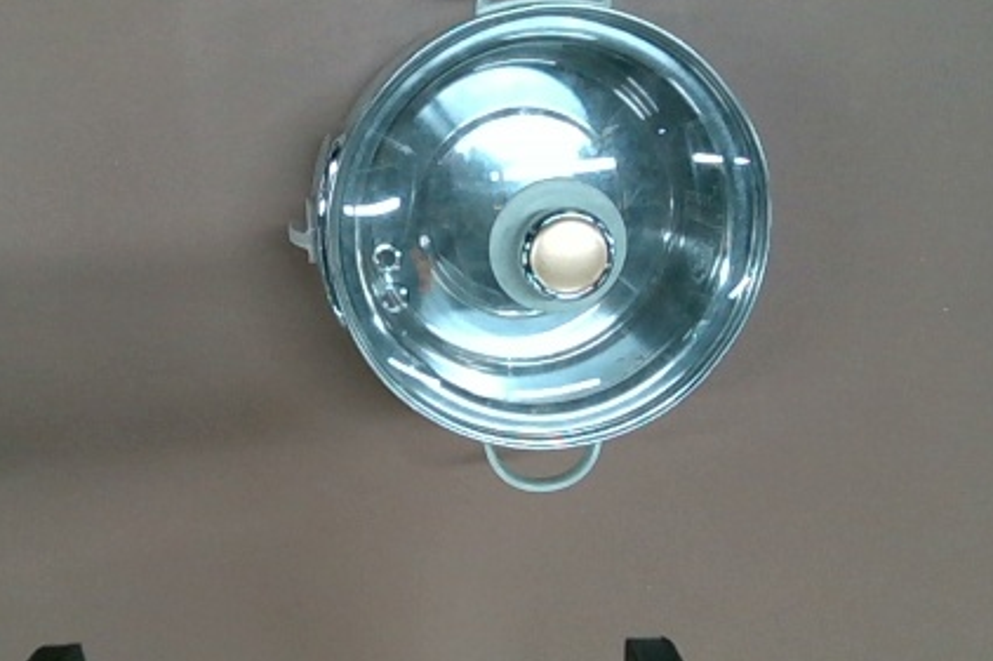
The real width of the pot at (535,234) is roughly 24.1 centimeters.
